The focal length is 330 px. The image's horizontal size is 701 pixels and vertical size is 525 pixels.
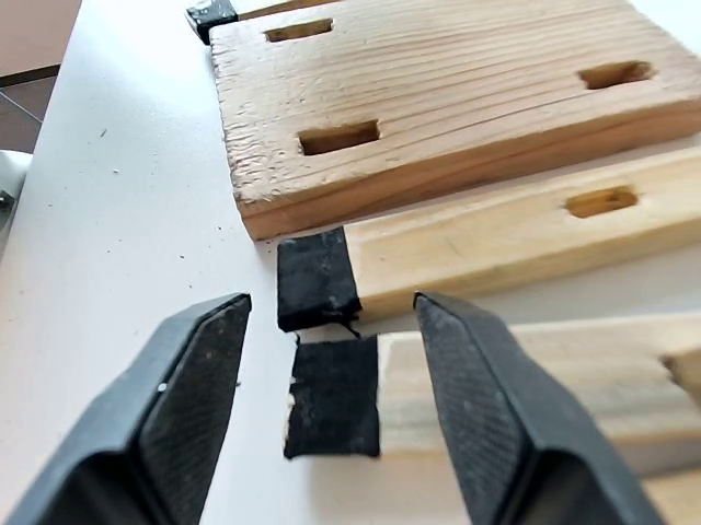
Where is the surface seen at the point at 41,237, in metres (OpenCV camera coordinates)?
(-0.143, -0.021, 0.157)

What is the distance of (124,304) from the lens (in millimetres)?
138

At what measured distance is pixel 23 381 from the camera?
12.5 cm

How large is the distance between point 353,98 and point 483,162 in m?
0.066

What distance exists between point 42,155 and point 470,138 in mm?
225

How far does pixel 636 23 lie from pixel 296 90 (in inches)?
7.21

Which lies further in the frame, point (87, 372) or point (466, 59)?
point (466, 59)

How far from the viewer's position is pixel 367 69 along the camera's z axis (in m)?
0.165

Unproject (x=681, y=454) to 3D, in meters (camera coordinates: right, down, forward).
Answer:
(0.108, 0.055, 0.103)

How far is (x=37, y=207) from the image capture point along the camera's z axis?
0.544ft

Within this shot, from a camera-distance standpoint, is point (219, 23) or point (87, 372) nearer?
point (87, 372)

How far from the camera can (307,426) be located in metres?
0.099

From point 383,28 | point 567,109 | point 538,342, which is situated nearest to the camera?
point 538,342

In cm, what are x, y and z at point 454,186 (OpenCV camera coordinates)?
(5.0, -4.3, 15.0)

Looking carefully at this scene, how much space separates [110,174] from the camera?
173 millimetres

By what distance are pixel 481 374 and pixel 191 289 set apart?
118 mm

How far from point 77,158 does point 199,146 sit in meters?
0.068

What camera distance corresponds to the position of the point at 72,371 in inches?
4.95

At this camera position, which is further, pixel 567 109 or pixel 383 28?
pixel 383 28

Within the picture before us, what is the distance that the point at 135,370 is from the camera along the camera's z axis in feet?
0.204

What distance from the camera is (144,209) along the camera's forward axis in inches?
6.34

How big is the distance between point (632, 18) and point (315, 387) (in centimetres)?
24.9

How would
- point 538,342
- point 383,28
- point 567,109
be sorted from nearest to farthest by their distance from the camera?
1. point 538,342
2. point 567,109
3. point 383,28
